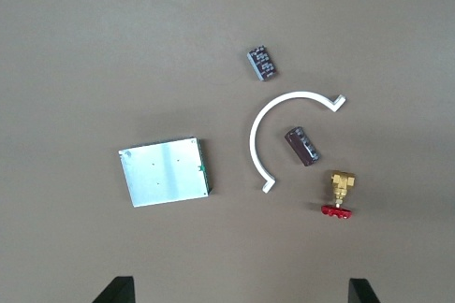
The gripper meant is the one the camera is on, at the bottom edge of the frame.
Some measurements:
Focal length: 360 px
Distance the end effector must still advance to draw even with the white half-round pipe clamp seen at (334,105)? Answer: 41.4cm
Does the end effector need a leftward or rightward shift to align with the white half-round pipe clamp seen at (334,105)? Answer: right
